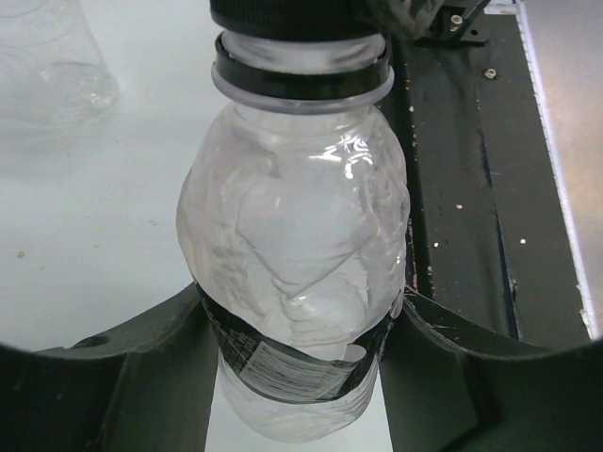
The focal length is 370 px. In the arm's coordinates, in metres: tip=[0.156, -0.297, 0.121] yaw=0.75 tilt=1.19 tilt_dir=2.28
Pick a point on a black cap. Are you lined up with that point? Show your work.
Black cap: pixel (302, 21)
Where the gripper would land if lowered vertically: (300, 272)
Error right in the image ≈ -0.009 m
Error up in the image ≈ 0.018 m
Image right, in the arm's axes = (cos(yaw), sin(yaw)) = (cos(0.75), sin(0.75)) = (0.732, 0.682)
Image up, in the arm's axes = (-sin(yaw), cos(yaw)) = (-0.682, 0.732)
Move = error right * image right + error up * image up = -0.009 * (0.732, 0.682) + 0.018 * (-0.682, 0.732) = (-0.019, 0.007) m
Target = tip + move = (0.156, -0.297) + (-0.019, 0.007) = (0.137, -0.290) m
Length of the move = sqrt((-0.019)^2 + 0.007^2) = 0.02025 m
Lined up (within 0.02 m)? 0.02025 >= 0.02, so no
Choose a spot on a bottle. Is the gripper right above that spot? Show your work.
Bottle: pixel (294, 207)
Where the gripper would land if lowered vertically: (300, 272)
Error right in the image ≈ -0.009 m
Error up in the image ≈ -0.002 m
Image right, in the arm's axes = (cos(yaw), sin(yaw)) = (cos(0.75), sin(0.75)) = (0.732, 0.682)
Image up, in the arm's axes = (-sin(yaw), cos(yaw)) = (-0.682, 0.732)
Move = error right * image right + error up * image up = -0.009 * (0.732, 0.682) + (-0.002) * (-0.682, 0.732) = (-0.005, -0.008) m
Target = tip + move = (0.156, -0.297) + (-0.005, -0.008) = (0.151, -0.305) m
Length of the move = sqrt((-0.005)^2 + (-0.008)^2) = 0.009 m
Lined up (within 0.02 m)? 0.009 < 0.02, so yes
